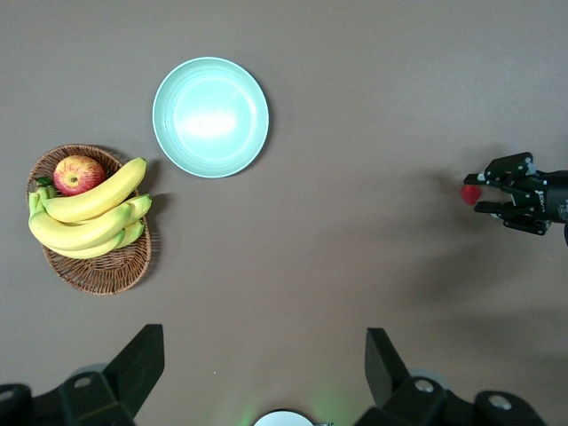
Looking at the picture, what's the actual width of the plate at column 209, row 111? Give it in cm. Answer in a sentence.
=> The physical width of the plate at column 209, row 111 comes out to 19.7 cm.
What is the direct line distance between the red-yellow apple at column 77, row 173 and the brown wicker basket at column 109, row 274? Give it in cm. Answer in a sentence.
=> The red-yellow apple at column 77, row 173 and the brown wicker basket at column 109, row 274 are 20.7 cm apart.
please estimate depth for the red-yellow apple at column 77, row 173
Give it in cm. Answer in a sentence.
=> The red-yellow apple at column 77, row 173 lies at roughly 56.1 cm from the camera.
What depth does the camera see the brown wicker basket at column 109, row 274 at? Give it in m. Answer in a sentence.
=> In camera coordinates, the brown wicker basket at column 109, row 274 has a depth of 0.658 m.
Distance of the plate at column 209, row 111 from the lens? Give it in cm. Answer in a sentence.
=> The estimated depth of the plate at column 209, row 111 from the camera is 59.8 cm.
